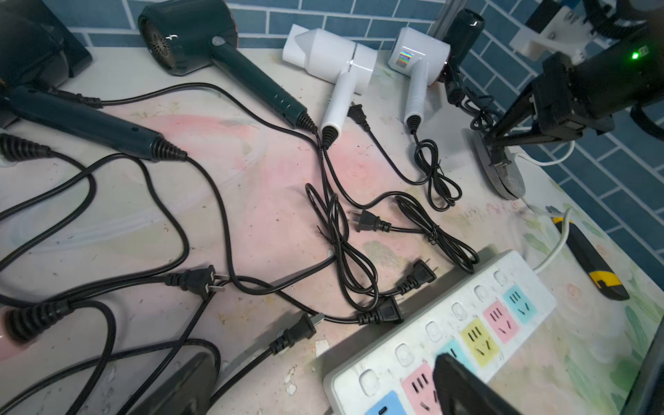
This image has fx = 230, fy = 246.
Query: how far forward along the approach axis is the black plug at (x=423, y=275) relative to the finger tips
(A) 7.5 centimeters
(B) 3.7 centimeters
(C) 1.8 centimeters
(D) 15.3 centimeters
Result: D
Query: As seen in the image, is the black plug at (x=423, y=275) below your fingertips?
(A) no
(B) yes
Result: A
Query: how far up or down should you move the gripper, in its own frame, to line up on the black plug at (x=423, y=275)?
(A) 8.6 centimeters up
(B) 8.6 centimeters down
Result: B
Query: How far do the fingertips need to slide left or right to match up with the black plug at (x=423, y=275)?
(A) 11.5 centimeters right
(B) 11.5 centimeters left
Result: A
